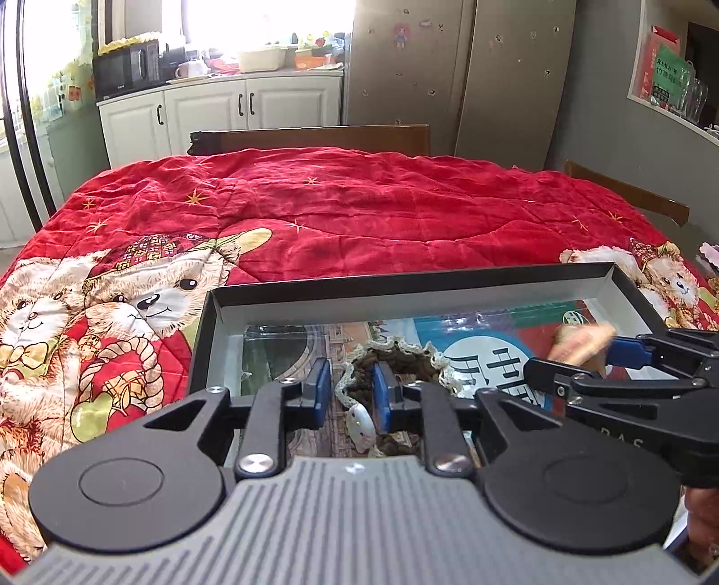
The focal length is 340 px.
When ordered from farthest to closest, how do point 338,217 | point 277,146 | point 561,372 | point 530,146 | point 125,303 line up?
point 530,146 → point 277,146 → point 338,217 → point 125,303 → point 561,372

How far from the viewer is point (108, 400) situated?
0.499ft

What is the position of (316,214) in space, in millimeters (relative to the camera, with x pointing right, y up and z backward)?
(-39, 69, -321)

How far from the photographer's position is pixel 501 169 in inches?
17.72

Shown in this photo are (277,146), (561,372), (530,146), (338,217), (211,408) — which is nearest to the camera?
(211,408)

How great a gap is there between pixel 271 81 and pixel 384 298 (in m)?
1.542

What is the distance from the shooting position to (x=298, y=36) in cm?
141.5

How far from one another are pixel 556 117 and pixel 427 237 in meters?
1.359

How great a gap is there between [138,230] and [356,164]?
0.269m

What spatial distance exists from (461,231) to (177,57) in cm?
188.4

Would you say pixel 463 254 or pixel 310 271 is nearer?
pixel 310 271

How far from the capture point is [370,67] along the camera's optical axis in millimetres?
1023

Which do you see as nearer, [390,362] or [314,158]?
[390,362]

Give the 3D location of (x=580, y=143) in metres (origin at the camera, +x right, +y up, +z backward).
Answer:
(0.948, 0.600, -1.085)

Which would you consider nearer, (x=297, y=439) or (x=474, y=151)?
(x=297, y=439)

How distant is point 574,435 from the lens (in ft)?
0.198

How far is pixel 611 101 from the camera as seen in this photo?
2.806 ft

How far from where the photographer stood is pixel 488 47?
960mm

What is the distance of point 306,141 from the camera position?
56.8 centimetres

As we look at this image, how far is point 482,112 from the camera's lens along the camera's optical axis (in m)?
1.137

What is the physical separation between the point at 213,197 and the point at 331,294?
0.220 m

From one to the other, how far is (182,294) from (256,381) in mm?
104

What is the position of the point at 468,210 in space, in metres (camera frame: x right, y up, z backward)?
(0.122, 0.082, -0.344)
